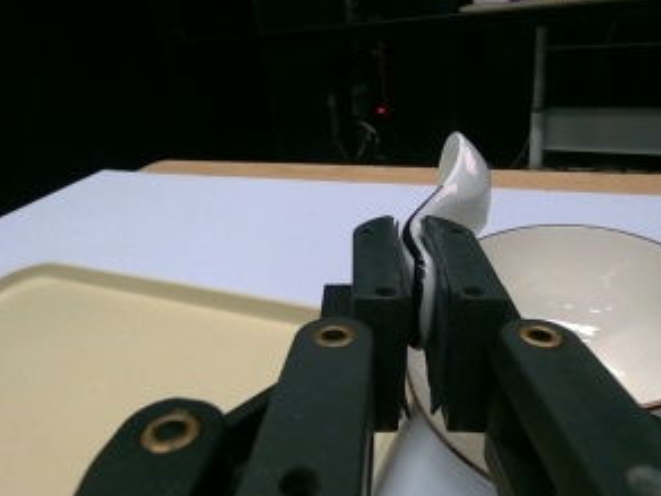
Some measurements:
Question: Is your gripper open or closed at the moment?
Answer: It is closed around an object.

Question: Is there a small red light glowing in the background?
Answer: Yes, there is.

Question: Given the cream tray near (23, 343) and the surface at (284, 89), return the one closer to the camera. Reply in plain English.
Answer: The cream tray near (23, 343) is nearer the lens.

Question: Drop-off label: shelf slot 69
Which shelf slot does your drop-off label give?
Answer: Shelf slot 69.

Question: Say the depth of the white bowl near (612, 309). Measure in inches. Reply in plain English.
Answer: 8.6 inches or so.

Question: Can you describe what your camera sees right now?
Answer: My dark gripper is holding a glossy white spoon over a white table. A white bowl with a dark rim is on the right, and a cream tray is on the left. The background is mostly dark, with a small red light and part of a metal frame visible.

